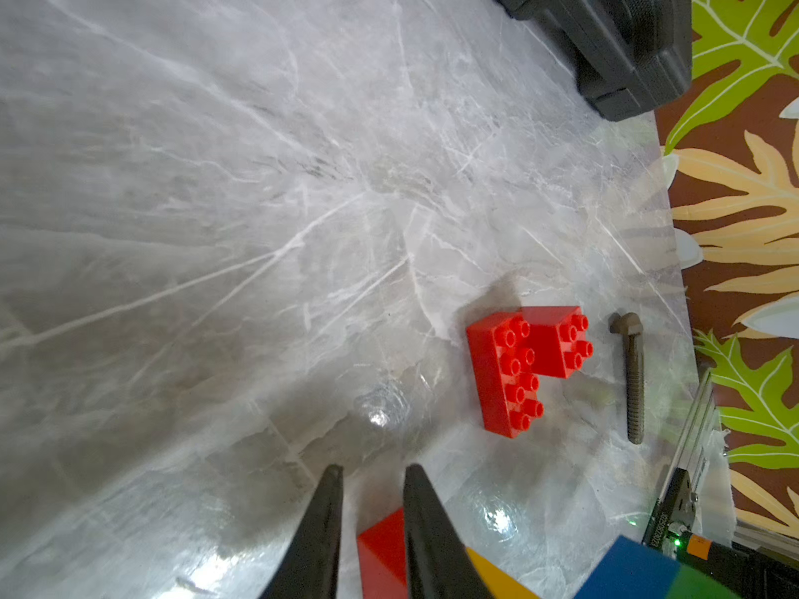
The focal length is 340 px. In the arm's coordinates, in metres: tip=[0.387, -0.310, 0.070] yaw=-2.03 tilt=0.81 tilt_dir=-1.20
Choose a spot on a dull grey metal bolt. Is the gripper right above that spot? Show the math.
Dull grey metal bolt: at (625, 325)
Where the gripper would land: (296, 437)
Offset right in the image ≈ 0.324 m
Offset up in the image ≈ 0.044 m
Image right, in the arm's axes = (cos(yaw), sin(yaw)) = (cos(-2.03), sin(-2.03)) = (-0.443, -0.896)
Image up, in the arm's axes = (-sin(yaw), cos(yaw)) = (0.896, -0.443)
Move = offset right × image right + offset up × image up = 0.324 × (-0.443, -0.896) + 0.044 × (0.896, -0.443) = (-0.104, -0.310) m
Goal = tip + move = (0.387, -0.310) + (-0.104, -0.310) = (0.283, -0.620) m
Distance to move = √((-0.104)² + (-0.310)²) = 0.327 m
Lined up (within 0.02 m)? 0.327 ≥ 0.02, so no
